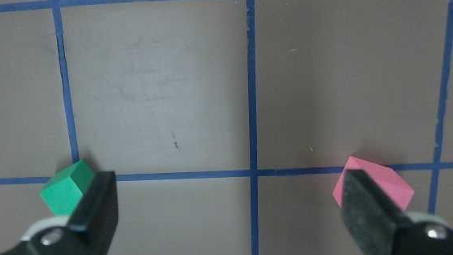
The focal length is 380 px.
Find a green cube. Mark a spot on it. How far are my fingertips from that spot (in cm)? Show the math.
Where the fingertips would meet: at (229, 177), depth ≈ 15.9 cm
Green cube: at (63, 191), depth ≈ 46.0 cm
Ahead = object depth − fingertip depth = 46.0 − 15.9 = 30.1 cm
Right of the fingertips ≈ -18.2 cm
Down from the fingertips ≈ 9.1 cm
Total distance = √(ahead² + right² + down²) = √(30.1² + (-18.2)² + 9.1²) = 36.3 cm
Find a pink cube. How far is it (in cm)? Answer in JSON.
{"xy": [384, 175], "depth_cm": 45.8}
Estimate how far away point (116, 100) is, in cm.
48.8
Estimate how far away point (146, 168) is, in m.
0.51
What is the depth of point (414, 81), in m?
0.47
